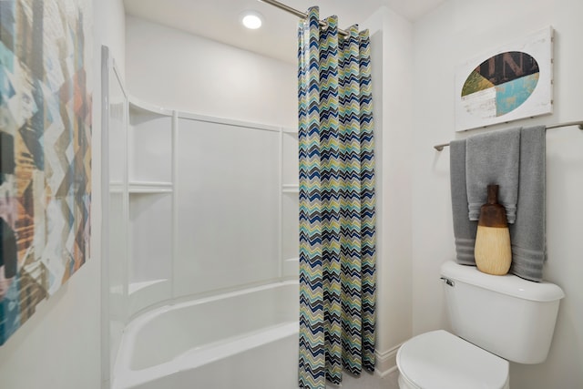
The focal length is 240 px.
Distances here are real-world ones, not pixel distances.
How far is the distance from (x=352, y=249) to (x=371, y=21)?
1531 millimetres

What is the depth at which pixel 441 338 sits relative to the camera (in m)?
1.23

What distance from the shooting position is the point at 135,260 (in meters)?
1.71

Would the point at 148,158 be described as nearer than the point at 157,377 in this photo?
No

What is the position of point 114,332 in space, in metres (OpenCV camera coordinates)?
(-0.79, 0.62, 1.09)

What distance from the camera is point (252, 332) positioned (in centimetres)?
201

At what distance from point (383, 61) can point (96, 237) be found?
1788 mm

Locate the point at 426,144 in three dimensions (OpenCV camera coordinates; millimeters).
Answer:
(917, -340, 1658)

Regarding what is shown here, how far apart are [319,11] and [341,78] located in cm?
43

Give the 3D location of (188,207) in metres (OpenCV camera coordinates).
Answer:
(-0.79, 0.10, 1.87)

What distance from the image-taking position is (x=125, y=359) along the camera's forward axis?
4.05 feet

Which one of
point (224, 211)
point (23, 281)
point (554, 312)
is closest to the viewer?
point (23, 281)

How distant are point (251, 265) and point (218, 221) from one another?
48 centimetres

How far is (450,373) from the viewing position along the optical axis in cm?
101

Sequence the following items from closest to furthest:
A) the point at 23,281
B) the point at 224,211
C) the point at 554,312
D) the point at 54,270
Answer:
the point at 23,281
the point at 54,270
the point at 554,312
the point at 224,211

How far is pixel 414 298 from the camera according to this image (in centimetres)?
174

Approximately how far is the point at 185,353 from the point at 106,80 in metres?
1.75

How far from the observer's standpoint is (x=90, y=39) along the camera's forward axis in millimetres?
680

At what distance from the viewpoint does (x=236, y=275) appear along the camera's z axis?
2.04 metres

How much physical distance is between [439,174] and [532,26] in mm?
827

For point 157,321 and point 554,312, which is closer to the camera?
point 554,312

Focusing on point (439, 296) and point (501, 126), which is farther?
point (439, 296)

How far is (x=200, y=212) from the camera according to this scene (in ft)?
6.27
